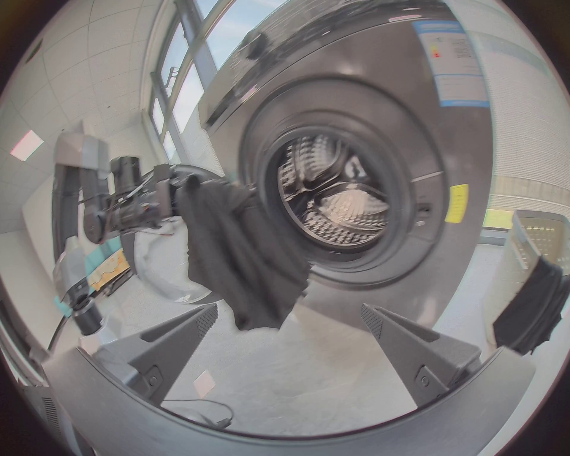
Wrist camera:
Looking through the camera, the point at column 387, row 304 is about twenty-eight centimetres away.
The point at column 367, row 98 has a depth from the camera of fifteen centimetres.
The scene depth at the point at column 342, row 341 is forty-five centimetres.
The camera is separated from the point at column 402, row 296 by twenty-five centimetres.
Measured point to point, the point at column 367, row 98 and the point at column 402, row 296 are thirty-four centimetres apart.
